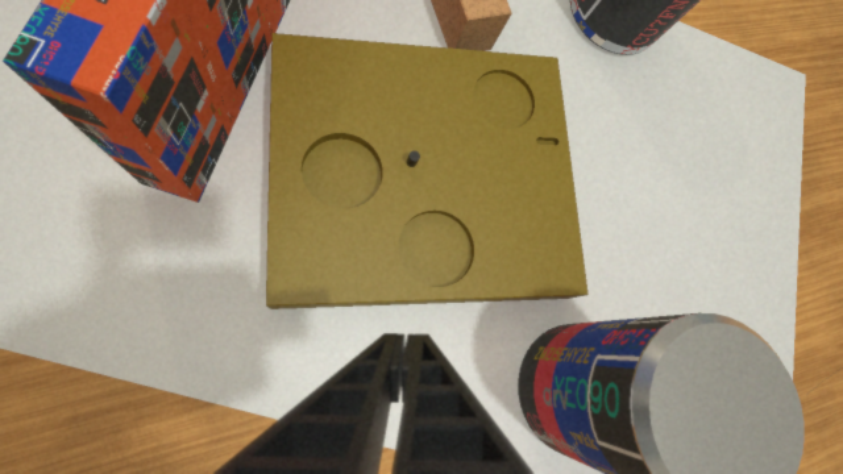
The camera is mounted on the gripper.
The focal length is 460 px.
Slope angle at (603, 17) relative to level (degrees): 90°
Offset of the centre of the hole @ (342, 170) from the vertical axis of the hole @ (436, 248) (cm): 6.6 cm
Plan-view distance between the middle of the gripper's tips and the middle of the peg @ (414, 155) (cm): 10.3 cm
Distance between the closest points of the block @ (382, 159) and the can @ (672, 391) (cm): 1.5 cm
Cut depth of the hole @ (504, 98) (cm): 0.4 cm
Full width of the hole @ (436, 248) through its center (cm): 4.3 cm
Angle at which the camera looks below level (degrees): 72°
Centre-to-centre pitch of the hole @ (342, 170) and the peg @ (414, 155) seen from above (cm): 3.9 cm
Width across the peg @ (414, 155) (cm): 0.6 cm
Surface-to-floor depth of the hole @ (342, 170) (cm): 0.8 cm
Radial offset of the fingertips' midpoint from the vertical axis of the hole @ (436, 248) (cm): 6.3 cm
